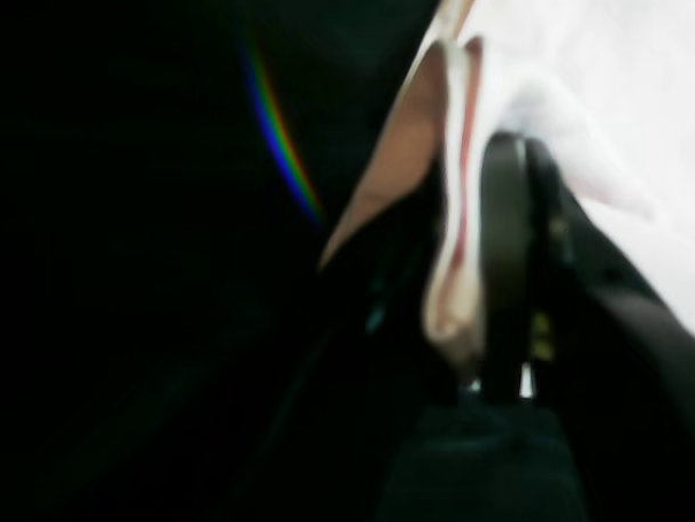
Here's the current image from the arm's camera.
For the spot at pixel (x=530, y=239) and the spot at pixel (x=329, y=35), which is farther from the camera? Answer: spot at pixel (x=329, y=35)
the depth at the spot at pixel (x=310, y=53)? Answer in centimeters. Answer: 15.3
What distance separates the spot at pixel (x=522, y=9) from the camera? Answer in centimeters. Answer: 15.6
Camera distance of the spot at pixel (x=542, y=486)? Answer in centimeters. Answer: 15.2
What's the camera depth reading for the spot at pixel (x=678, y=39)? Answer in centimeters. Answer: 16.0
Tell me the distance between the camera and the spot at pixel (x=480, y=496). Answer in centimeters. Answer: 15.3
